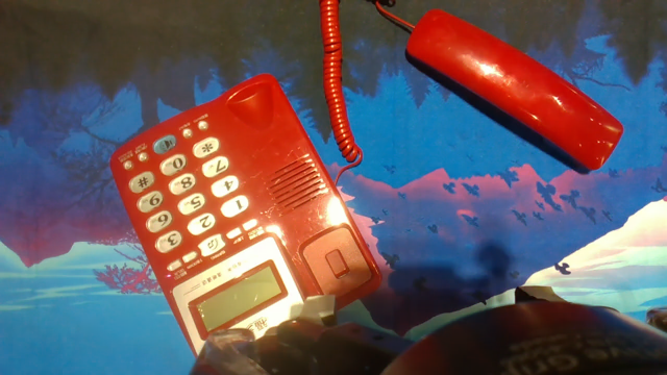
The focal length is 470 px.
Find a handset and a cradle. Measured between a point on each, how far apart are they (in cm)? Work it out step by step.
Handset: at (517, 85), depth ≈ 38.4 cm
Cradle: at (312, 213), depth ≈ 38.3 cm
Offset in the image plane ≈ 19.6 cm
Depth offset = 38.4 - 38.3 = 0.1 cm
Distance = √(offset in the image plane² + depth offset²) = √(19.6² + 0.1²) = 19.6 cm
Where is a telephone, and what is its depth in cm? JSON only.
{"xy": [225, 208], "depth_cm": 38.2}
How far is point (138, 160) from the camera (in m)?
0.400
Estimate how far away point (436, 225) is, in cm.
42.7
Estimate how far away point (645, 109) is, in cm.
42.2
